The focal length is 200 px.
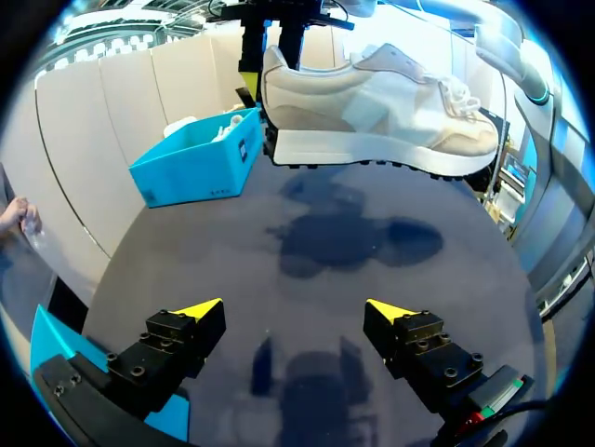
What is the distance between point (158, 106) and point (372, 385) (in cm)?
269.7

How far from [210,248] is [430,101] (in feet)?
1.231

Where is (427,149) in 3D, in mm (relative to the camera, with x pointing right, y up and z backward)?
(117, 70, -136)

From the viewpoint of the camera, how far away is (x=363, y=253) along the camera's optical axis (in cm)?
29.6

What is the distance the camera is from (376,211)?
36.3 cm

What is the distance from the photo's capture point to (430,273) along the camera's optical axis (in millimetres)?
253

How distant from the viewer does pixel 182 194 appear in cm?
42.7

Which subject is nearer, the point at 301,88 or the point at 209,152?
the point at 301,88

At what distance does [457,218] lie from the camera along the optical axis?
1.078ft

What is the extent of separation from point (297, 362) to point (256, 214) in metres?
0.278

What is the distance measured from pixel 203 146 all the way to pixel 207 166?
48 mm

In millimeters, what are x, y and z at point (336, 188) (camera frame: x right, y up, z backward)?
(90, 89, -426)

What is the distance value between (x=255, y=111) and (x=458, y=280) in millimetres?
713

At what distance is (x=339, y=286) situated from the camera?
10.26 inches

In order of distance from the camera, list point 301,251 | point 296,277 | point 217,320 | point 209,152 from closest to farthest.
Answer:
point 217,320, point 296,277, point 301,251, point 209,152

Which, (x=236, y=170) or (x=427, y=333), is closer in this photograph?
(x=427, y=333)

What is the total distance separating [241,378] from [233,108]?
2.334m

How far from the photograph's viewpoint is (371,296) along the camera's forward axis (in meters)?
0.244

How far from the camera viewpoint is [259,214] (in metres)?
0.383

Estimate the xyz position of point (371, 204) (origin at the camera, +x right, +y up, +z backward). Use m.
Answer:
(0.155, 0.049, -0.379)

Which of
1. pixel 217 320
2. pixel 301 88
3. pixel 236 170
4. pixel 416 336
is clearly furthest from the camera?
pixel 236 170

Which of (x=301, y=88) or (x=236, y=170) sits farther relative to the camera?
(x=236, y=170)

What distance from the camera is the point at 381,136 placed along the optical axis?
14.7cm
